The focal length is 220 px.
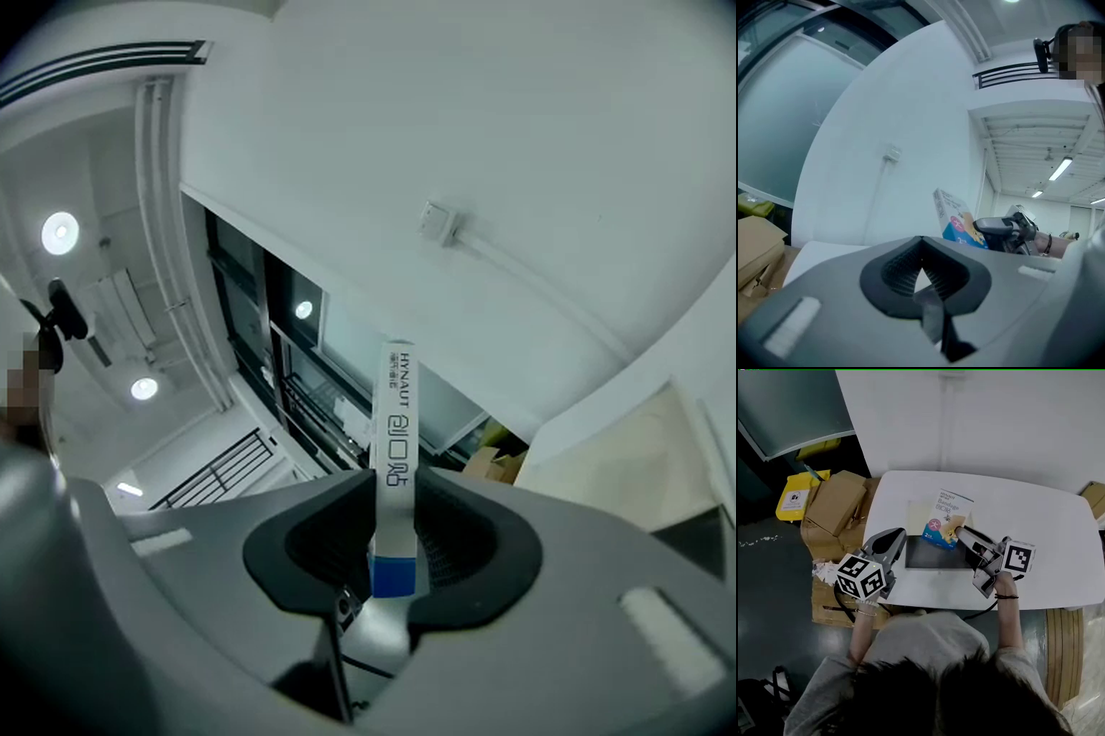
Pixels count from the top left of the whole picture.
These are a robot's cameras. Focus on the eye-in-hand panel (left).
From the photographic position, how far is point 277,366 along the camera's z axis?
2373 mm

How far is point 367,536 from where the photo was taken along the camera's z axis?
0.312 feet

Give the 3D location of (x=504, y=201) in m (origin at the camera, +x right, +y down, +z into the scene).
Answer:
(0.259, -0.332, 0.313)

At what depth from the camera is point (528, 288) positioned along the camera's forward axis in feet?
1.201

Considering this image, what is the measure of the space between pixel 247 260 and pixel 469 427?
259.1cm

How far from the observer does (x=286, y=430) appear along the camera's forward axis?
359.6 cm

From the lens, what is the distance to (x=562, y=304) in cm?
32.9

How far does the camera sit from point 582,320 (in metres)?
0.311

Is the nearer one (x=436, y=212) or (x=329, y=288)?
(x=436, y=212)

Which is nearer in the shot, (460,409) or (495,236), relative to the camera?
(495,236)

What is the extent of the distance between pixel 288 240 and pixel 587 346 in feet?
3.467

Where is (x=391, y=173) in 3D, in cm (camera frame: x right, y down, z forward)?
(4.4, -48.2, 42.6)

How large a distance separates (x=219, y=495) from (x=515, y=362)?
4718 mm

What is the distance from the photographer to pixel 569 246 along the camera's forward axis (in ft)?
0.886

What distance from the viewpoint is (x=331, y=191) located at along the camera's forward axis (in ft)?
1.861

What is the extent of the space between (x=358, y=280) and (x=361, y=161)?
1.135 feet

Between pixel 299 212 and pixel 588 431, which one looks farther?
pixel 299 212
